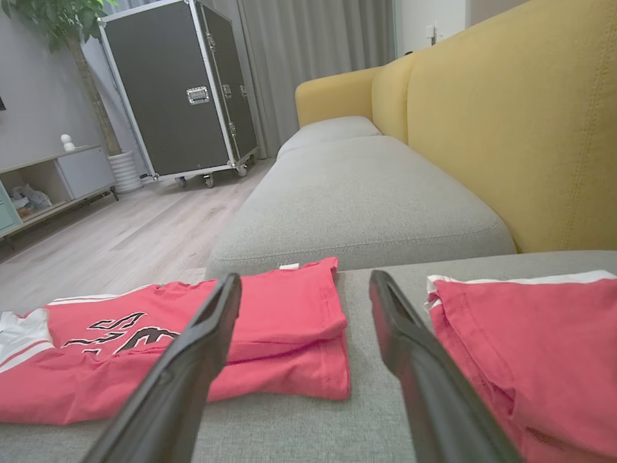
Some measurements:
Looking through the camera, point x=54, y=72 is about 273 centimetres away.
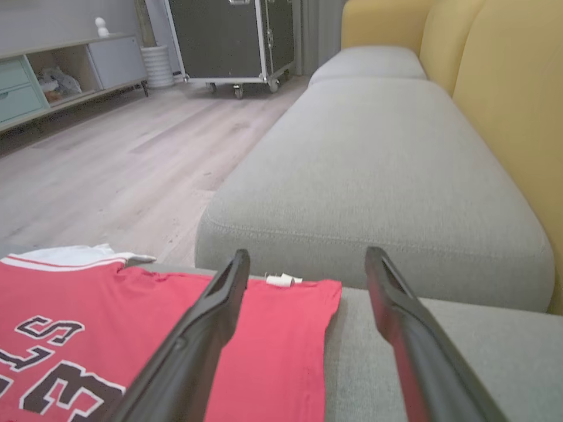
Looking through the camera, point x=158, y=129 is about 196 centimetres away.
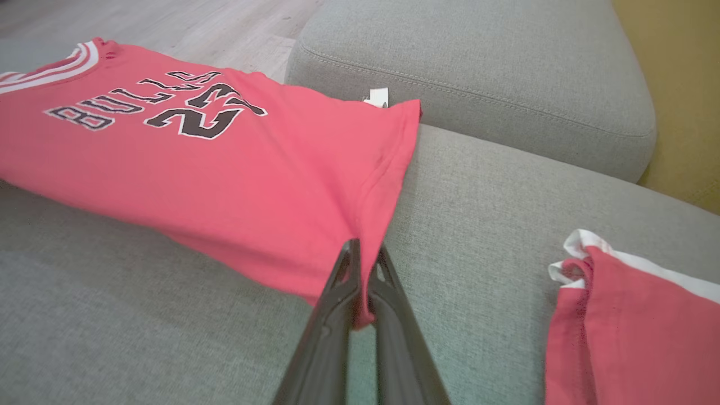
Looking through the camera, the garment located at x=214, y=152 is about 19 centimetres away.
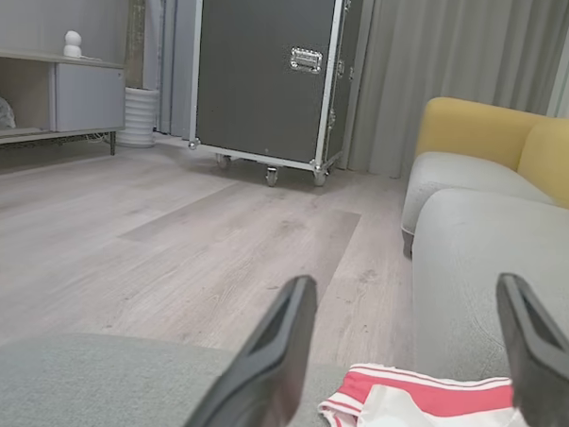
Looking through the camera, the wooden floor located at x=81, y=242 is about 162 centimetres away.
